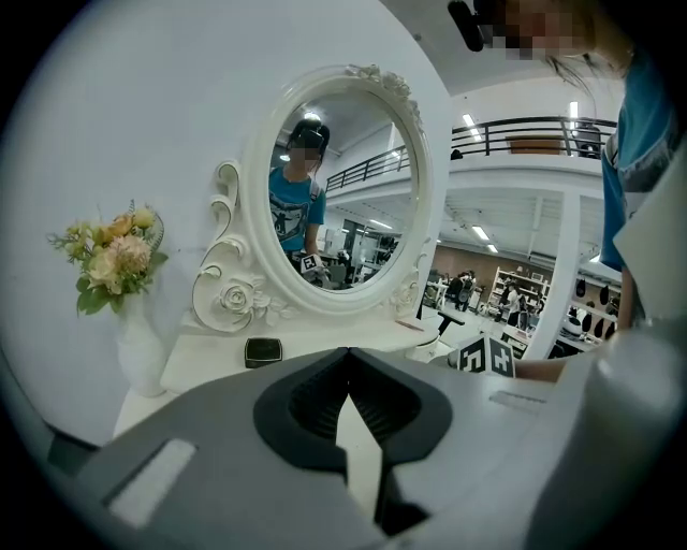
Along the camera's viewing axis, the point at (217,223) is 0.23 m out.
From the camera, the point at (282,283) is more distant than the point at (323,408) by 0.23 m.
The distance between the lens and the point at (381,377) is 0.07 m.
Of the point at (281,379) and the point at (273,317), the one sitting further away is the point at (273,317).
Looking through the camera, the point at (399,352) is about 0.47 m away.
